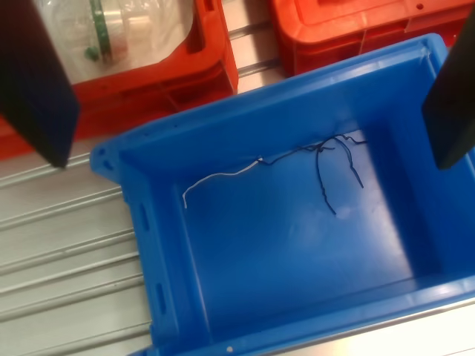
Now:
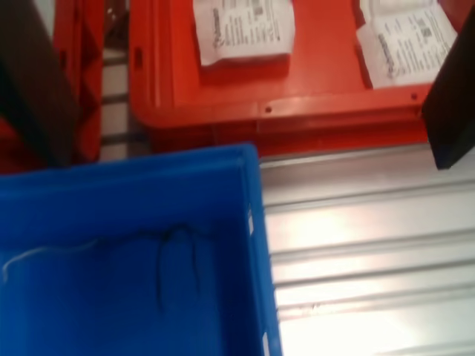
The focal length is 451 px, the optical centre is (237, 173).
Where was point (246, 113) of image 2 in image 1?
[397, 14]
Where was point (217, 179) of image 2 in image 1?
[397, 75]
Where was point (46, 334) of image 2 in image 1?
[234, 248]
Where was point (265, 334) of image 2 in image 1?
out of view
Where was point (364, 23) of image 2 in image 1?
out of view
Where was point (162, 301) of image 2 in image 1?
[330, 205]
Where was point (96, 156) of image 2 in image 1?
[237, 88]
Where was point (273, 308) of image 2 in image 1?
out of view
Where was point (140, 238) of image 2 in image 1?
[296, 154]
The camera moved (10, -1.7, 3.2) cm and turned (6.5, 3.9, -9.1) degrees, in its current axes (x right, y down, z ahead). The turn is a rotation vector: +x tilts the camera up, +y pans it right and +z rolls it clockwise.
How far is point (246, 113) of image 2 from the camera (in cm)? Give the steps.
Match in image 1: (397, 14)
Lens distortion: small
Without the rotation = (397, 14) rotated by (-6.5, -3.9, 9.1) degrees = (377, 95)
Parallax in x = 377 - 246 = 131 px
Pixels from centre = 377 - 237 = 140 px
Depth = (focal length × move right - pixels from centre × move ahead) / parallax = (451 × 10 - 140 × 3.2) / 131 = (4510 - 448) / 131 = 4062 / 131 = 31.0 cm
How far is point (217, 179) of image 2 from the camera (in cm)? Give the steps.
Match in image 1: (397, 75)
Lens distortion: small
Without the rotation = (397, 75) rotated by (-6.5, -3.9, 9.1) degrees = (370, 152)
Parallax in x = 370 - 217 = 153 px
Pixels from centre = 370 - 237 = 133 px
Depth = (focal length × move right - pixels from centre × move ahead) / parallax = (451 × 10 - 133 × 3.2) / 153 = (4510 - 425.6) / 153 = 4084.4 / 153 = 26.7 cm
